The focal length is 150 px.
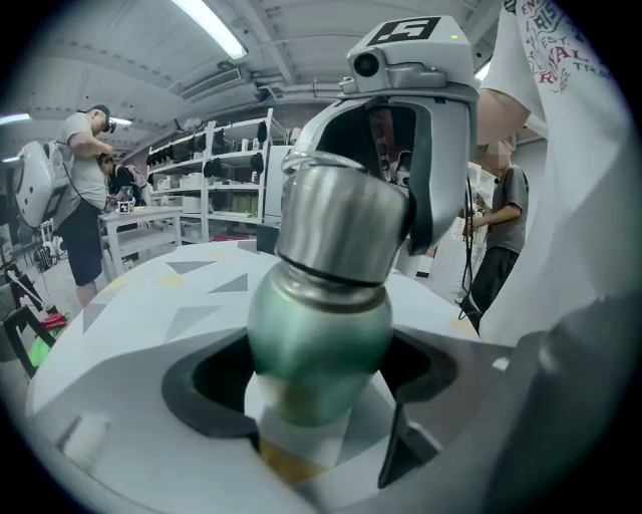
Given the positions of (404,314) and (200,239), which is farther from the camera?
(200,239)

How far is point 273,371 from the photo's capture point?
0.077 m

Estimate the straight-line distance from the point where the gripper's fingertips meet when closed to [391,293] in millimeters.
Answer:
189

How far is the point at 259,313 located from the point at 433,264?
2838mm

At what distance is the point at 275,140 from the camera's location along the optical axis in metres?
2.045

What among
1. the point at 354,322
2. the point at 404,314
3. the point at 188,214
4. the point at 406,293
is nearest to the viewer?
the point at 354,322

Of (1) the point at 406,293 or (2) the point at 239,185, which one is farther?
(2) the point at 239,185

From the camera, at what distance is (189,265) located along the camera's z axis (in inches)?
9.59

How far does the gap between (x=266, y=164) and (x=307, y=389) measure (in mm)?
2049

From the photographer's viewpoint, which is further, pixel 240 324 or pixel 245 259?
pixel 245 259

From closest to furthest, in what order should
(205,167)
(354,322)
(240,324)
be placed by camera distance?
(354,322), (240,324), (205,167)

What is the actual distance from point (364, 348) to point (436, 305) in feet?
0.772

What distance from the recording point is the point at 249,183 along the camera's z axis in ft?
5.965

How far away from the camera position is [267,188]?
5.670ft

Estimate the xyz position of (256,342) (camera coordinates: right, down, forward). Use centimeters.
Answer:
(-3.7, 5.6, 8.2)

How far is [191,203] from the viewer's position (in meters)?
1.962

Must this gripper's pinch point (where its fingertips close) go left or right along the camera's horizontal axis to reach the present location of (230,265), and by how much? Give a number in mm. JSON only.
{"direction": "left", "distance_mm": 177}

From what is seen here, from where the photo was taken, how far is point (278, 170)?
164.3 cm

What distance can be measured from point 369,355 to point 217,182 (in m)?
2.606

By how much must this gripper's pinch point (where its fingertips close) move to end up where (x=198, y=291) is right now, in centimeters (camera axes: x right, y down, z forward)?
(-17.6, 0.2, 7.0)

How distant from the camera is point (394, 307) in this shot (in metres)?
0.208

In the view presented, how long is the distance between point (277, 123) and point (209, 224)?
1.855 metres

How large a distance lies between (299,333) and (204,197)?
2.577 metres

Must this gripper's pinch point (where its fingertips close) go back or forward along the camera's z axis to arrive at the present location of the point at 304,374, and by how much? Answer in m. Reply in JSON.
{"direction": "back", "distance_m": 0.038}

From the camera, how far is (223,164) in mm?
2048

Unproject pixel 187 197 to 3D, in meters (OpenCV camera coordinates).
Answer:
(-2.094, -0.905, 1.930)

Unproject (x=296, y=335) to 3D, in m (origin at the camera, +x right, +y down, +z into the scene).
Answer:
(-0.010, 0.043, 0.072)
